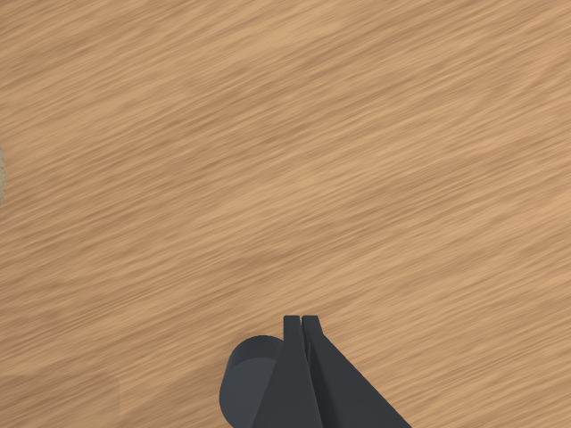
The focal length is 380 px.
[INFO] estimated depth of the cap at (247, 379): 18 cm
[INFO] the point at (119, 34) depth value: 19 cm
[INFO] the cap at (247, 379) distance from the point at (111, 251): 9 cm
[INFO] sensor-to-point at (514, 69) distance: 19 cm
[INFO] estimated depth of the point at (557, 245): 20 cm
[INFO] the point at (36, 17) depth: 19 cm
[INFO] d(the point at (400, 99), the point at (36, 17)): 18 cm
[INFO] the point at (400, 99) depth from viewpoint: 19 cm
